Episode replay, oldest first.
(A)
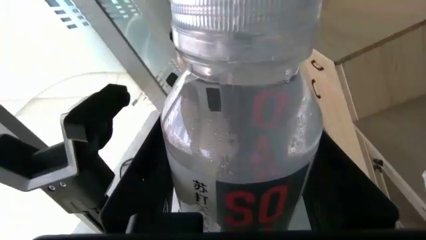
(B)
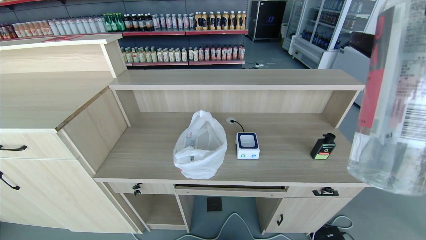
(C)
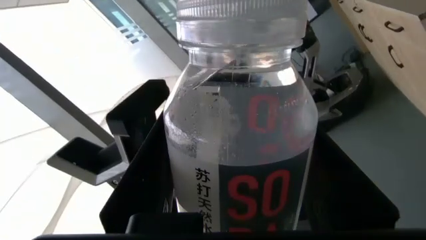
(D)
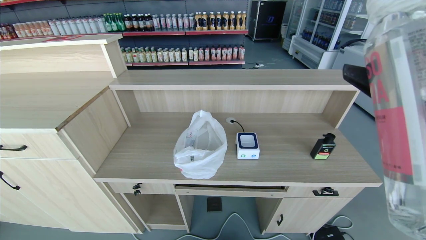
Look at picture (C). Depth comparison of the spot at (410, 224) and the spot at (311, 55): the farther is the spot at (311, 55).
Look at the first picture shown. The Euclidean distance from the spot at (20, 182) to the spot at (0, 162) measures 1.4 inches.
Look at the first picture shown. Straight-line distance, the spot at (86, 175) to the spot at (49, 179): 2.5 inches.
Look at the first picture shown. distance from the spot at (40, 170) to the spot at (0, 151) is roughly 2.1 inches
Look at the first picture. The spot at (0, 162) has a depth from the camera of 11.5 inches.
